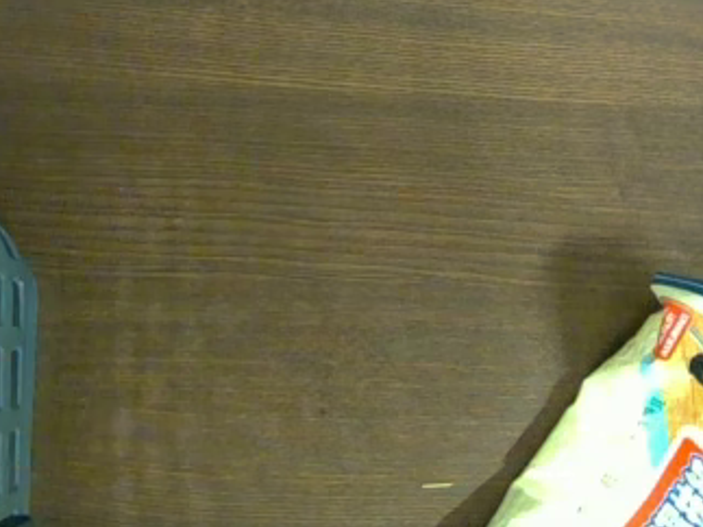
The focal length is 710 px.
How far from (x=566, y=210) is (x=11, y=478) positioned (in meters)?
0.316

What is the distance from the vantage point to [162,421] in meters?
0.376

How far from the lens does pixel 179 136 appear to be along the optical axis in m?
0.398

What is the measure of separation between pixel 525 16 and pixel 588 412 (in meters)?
0.225

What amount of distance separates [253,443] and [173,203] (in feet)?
0.446

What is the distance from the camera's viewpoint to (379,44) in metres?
0.404

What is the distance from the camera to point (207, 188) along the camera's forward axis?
0.394 m

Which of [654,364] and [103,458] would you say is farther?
[103,458]

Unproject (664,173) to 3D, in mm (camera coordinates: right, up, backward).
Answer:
(177, 51, -390)

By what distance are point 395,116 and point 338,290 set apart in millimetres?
102

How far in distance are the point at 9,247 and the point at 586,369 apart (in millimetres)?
307

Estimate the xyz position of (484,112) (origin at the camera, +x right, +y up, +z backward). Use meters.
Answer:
(0.075, 0.084, -0.397)

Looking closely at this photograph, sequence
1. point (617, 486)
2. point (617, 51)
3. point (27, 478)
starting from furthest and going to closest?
1. point (617, 51)
2. point (27, 478)
3. point (617, 486)

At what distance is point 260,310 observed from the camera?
384mm

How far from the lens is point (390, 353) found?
1.242 feet

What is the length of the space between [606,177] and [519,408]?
0.138m

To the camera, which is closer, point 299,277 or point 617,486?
point 617,486

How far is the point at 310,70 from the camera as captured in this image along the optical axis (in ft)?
1.320

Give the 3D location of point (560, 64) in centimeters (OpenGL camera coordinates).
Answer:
(11.9, 11.3, -40.0)

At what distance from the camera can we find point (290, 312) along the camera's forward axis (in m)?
0.383

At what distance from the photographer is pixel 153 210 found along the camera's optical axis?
1.288 feet

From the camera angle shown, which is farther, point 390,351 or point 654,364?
point 390,351

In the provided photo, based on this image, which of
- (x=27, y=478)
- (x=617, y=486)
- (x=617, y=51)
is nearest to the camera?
(x=617, y=486)
